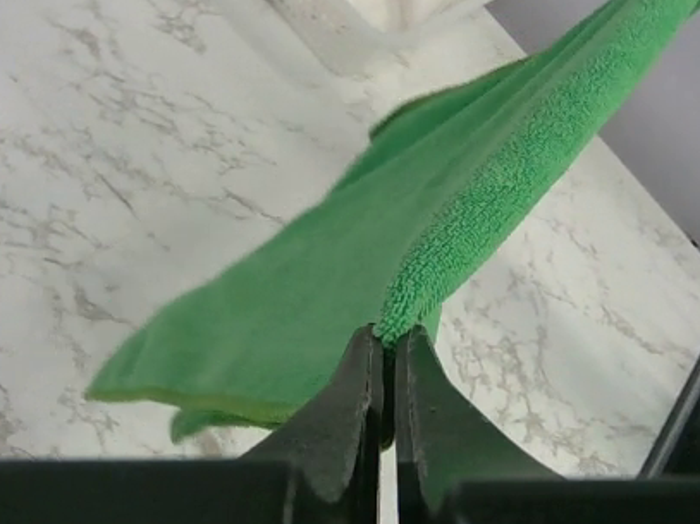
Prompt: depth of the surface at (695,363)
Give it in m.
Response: ~0.723 meters

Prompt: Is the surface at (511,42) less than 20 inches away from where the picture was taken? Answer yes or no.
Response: no

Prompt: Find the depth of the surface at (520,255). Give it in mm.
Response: ~676 millimeters

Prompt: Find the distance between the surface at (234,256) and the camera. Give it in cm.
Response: ~54.6 centimeters

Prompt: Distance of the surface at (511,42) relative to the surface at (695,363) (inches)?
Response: ~17.0 inches

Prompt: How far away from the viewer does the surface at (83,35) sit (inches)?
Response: ~22.4 inches

